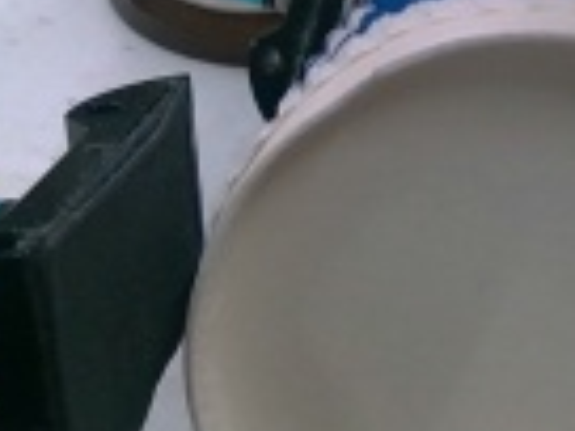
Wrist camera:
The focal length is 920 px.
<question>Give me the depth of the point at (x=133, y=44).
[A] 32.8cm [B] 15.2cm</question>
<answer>[A] 32.8cm</answer>
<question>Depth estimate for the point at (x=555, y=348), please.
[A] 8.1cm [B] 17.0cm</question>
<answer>[A] 8.1cm</answer>
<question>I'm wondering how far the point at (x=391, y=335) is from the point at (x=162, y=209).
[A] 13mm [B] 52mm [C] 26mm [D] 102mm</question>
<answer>[C] 26mm</answer>
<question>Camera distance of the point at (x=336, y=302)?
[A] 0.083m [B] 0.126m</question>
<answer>[A] 0.083m</answer>
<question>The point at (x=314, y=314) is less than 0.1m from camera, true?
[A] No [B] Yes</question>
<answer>[B] Yes</answer>
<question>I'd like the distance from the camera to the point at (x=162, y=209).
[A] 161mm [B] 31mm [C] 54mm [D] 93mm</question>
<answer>[D] 93mm</answer>
